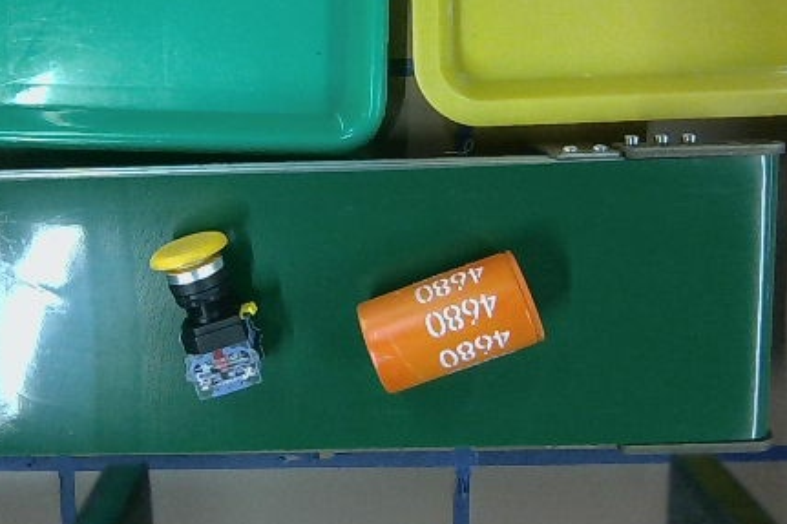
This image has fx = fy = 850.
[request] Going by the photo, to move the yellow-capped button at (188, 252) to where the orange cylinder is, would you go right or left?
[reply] right
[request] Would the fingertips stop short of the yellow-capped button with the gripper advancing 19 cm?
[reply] yes
